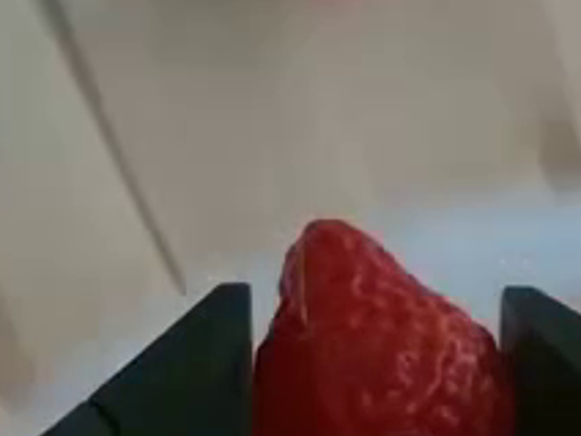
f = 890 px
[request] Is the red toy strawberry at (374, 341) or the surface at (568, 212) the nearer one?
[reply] the red toy strawberry at (374, 341)
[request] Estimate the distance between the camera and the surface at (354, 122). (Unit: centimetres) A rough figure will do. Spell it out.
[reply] eighteen centimetres
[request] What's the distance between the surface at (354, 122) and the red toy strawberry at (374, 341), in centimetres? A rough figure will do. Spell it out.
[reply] nine centimetres
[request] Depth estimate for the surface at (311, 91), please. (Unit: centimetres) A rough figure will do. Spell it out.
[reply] eighteen centimetres
